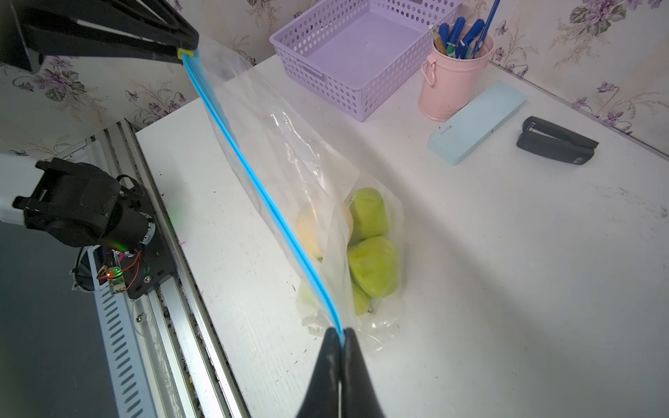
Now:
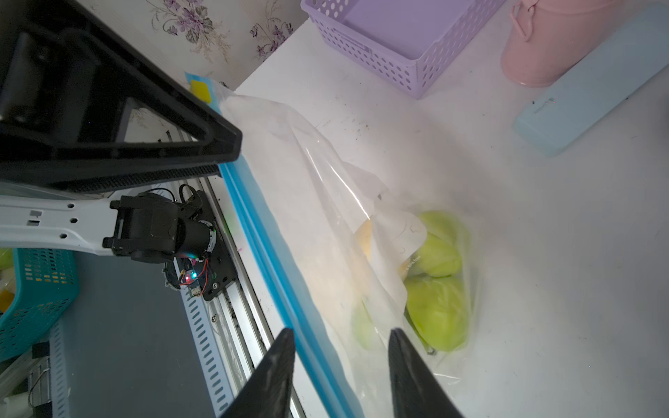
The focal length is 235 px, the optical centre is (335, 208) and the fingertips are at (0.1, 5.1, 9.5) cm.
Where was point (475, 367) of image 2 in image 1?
[408, 323]
